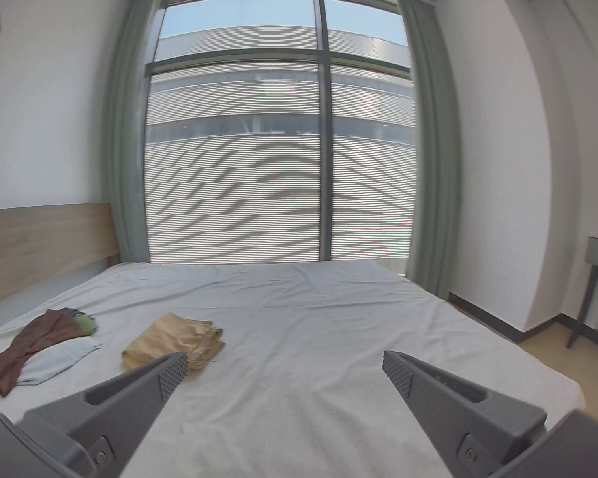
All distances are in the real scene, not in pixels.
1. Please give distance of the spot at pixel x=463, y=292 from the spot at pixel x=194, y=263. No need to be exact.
7 ft
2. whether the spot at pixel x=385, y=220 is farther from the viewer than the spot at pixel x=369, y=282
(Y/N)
Y
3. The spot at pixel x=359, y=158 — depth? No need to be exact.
5 ft
